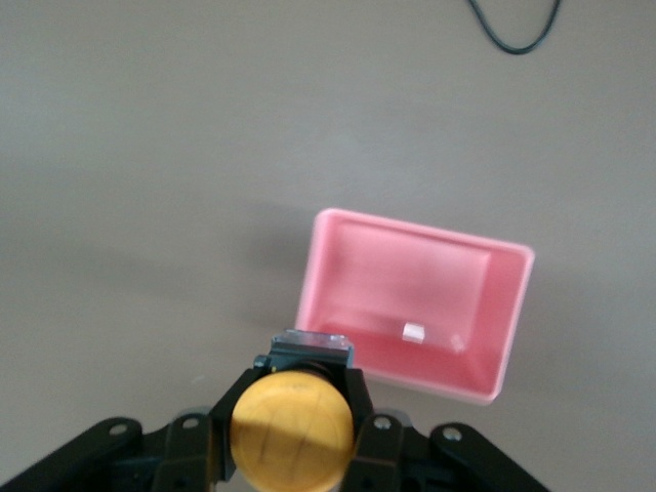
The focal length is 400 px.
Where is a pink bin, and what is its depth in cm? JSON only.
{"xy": [424, 299], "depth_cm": 33.4}
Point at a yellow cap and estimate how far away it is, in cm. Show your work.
Pixel: (292, 420)
Endpoints: (230, 431), (353, 431)
Size in the image = 353 − 230 = 123 px
Actual size ≈ 3.8 cm
Depth = focal length × actual size ÷ size in the image = 400 × 3.8 ÷ 123 = 12.4 cm
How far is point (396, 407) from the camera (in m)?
0.348
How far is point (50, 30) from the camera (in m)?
0.356
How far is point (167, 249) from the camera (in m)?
0.361
